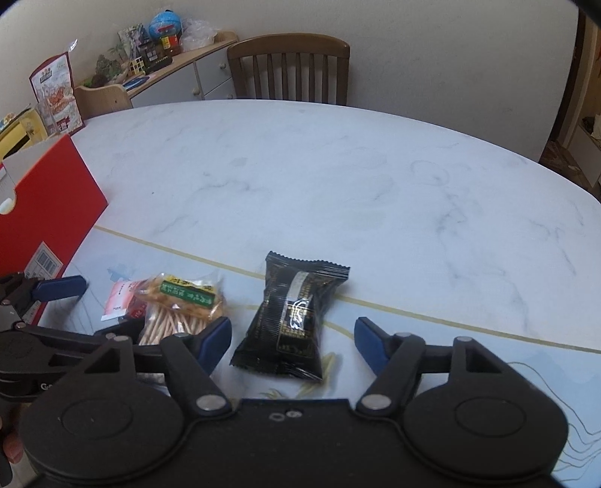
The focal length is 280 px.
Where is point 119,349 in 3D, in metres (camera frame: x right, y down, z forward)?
(-0.058, 0.033, 0.071)

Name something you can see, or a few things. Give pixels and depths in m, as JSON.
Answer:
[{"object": "black snack packet", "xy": [292, 318], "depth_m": 0.155}, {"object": "wooden chair", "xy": [289, 67], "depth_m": 0.908}]

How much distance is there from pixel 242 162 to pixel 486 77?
976 mm

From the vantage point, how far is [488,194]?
25.2 centimetres

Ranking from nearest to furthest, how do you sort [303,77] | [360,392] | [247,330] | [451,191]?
[360,392] → [247,330] → [451,191] → [303,77]

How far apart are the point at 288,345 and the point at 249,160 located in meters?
0.222

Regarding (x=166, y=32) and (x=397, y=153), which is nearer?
(x=397, y=153)

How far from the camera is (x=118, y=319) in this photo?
15.8cm

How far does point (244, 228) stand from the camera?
23.9 centimetres

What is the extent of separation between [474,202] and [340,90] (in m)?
0.797

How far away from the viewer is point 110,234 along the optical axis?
0.251m

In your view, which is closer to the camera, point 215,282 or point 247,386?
point 247,386

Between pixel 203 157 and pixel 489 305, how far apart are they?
33.9cm

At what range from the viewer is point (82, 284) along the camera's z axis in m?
0.202

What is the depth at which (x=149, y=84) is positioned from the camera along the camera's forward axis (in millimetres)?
573

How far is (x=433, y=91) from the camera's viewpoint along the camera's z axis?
2.738 ft

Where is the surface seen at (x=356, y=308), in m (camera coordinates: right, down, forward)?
(0.038, 0.044, 0.186)

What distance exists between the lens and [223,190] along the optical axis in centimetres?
27.5
